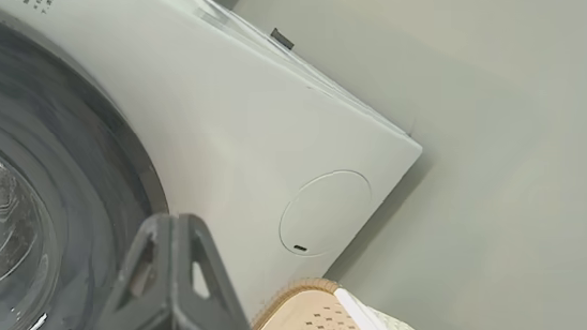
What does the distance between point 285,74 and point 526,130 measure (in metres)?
0.249

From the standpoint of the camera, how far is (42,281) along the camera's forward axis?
0.450m

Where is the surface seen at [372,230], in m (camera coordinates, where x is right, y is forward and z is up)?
(0.091, 0.649, -0.079)

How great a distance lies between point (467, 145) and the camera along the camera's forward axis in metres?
0.606

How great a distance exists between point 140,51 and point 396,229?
1.163 ft

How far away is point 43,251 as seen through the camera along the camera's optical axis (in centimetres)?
43.9

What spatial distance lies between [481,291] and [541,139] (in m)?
0.156

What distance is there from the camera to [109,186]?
43.0 centimetres

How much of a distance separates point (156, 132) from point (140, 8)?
0.342 ft

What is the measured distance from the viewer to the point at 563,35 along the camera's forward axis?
58.0 cm

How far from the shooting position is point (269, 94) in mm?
493

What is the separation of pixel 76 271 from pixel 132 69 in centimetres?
18.9

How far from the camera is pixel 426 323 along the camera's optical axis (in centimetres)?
54.9

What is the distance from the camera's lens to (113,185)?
0.431 metres

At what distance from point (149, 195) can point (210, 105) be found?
97 millimetres

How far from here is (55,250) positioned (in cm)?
43.9

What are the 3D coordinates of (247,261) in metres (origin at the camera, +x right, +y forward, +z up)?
(-0.049, 0.568, -0.105)

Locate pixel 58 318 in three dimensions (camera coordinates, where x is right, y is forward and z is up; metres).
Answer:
(-0.223, 0.462, -0.146)
